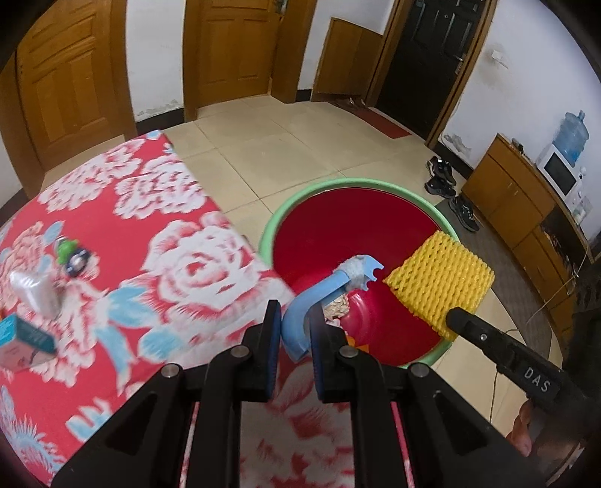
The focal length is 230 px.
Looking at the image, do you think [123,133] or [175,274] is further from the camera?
[123,133]

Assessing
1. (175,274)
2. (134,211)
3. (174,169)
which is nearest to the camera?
(175,274)

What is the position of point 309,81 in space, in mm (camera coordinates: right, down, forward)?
(104, -1494, 1669)

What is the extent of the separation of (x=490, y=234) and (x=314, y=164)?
1.289m

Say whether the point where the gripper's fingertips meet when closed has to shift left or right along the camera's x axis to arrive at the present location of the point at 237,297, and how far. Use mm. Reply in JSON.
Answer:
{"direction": "left", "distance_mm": 40}

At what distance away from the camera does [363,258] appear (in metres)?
0.133

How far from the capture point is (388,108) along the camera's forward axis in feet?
6.788

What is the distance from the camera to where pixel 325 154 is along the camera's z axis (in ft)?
4.298

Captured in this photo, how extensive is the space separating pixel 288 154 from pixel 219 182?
448 millimetres

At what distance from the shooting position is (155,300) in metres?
0.137

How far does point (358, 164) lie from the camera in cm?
130.9

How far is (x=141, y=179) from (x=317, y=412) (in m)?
0.268

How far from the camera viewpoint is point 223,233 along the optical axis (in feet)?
0.589

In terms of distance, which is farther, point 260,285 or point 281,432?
point 260,285

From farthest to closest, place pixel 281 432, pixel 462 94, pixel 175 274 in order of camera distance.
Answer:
1. pixel 462 94
2. pixel 175 274
3. pixel 281 432

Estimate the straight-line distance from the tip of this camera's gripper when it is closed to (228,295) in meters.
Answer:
0.051

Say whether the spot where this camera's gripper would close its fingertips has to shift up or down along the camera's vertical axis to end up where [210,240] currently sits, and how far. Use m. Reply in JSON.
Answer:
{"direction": "up", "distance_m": 0.041}

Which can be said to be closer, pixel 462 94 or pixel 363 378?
pixel 363 378

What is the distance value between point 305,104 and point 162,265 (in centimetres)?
210.6

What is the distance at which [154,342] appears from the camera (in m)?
0.121

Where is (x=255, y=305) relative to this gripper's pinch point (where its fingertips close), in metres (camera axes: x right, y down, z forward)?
(-0.028, 0.003, 0.019)

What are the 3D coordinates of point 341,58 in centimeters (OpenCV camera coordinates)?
(39.7, -173.5, 154.8)

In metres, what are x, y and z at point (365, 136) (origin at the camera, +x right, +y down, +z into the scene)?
(0.529, -0.872, 1.593)

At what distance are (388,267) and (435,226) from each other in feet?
0.411

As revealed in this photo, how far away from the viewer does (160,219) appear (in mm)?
178

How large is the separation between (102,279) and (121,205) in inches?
3.29

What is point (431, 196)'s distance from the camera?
126.9 centimetres
